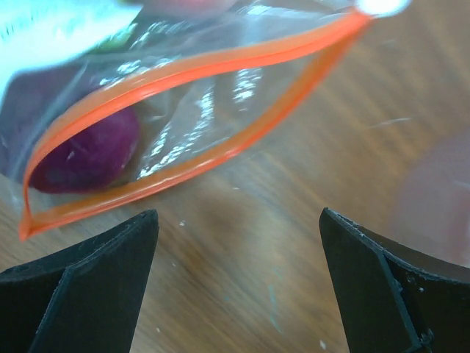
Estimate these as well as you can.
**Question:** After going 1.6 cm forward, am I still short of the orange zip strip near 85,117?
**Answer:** Yes

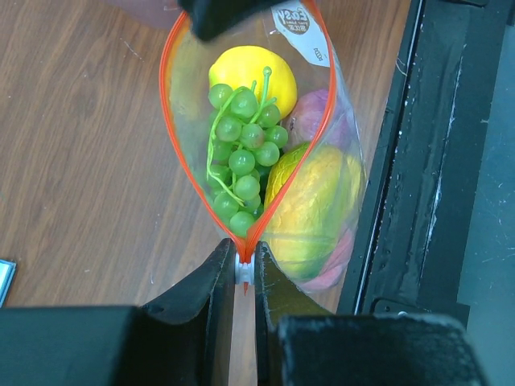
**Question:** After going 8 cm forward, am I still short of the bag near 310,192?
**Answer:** No

